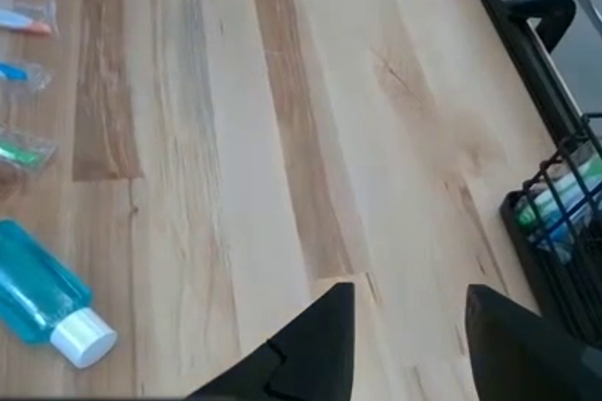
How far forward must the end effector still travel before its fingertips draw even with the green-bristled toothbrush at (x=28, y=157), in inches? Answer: 7.5 in
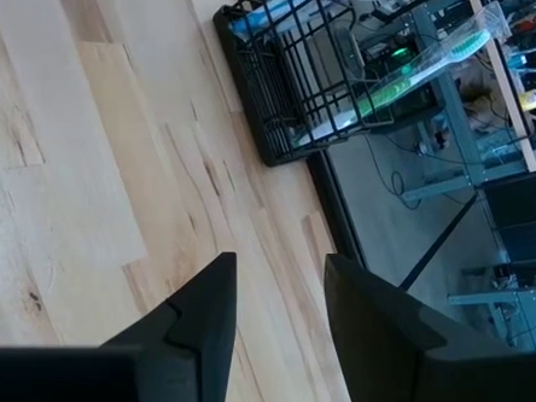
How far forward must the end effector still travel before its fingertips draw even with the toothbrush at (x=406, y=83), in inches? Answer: 10.2 in
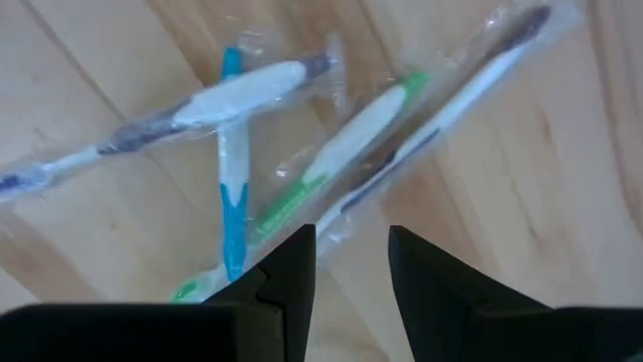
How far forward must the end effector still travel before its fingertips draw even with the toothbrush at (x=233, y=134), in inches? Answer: 2.0 in
